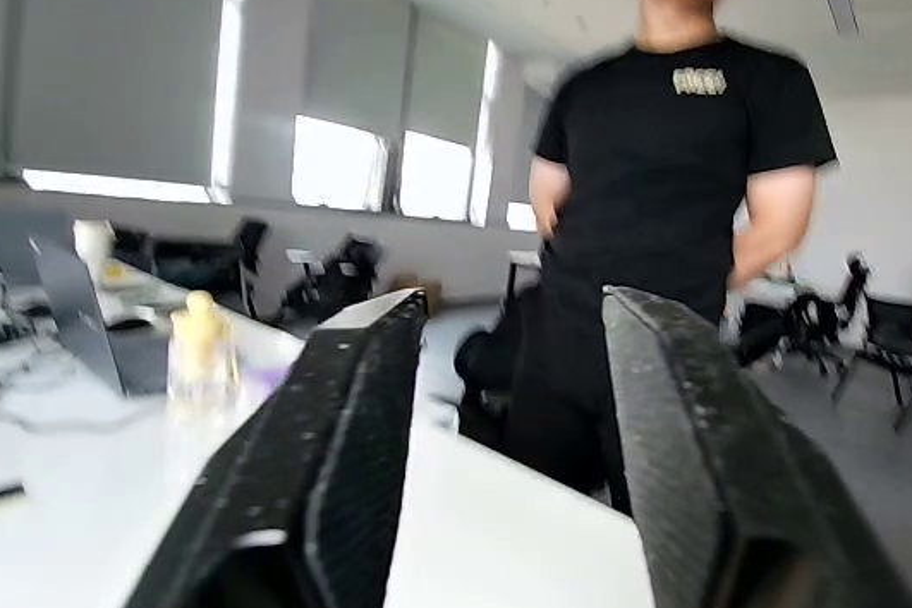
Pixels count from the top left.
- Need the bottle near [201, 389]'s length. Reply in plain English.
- Based on the photo, the length of the bottle near [201, 389] is estimated at 182 mm.
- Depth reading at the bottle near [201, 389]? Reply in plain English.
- The distance between the lens and the bottle near [201, 389] is 787 mm.
